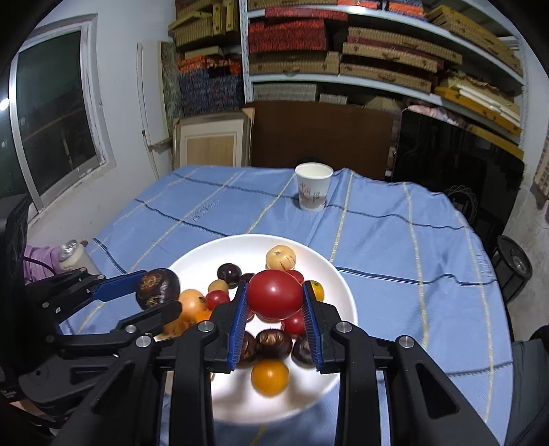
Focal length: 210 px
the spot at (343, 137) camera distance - 106.8 centimeters
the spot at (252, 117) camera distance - 113.9 centimeters
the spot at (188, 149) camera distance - 133.2 centimeters
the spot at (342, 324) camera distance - 7.7 centimeters
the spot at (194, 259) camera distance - 29.3 centimeters
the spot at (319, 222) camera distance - 40.3 centimeters
